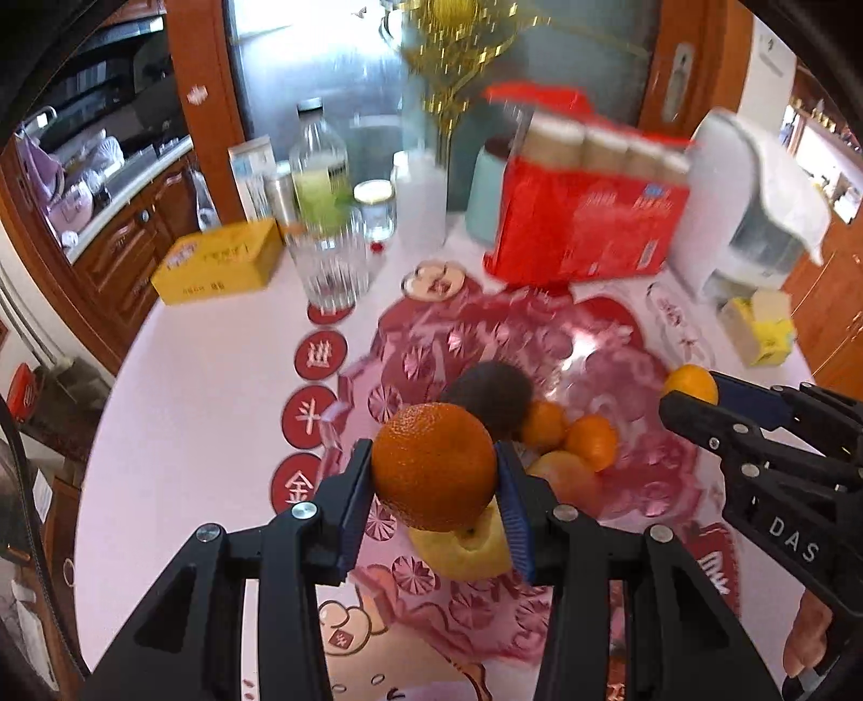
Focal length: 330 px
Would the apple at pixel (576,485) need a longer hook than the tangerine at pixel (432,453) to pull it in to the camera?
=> Yes
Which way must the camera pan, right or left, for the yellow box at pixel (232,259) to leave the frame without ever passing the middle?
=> Right
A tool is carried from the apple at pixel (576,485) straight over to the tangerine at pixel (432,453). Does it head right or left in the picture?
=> Left
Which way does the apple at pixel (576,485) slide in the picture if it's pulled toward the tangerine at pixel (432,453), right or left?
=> Left
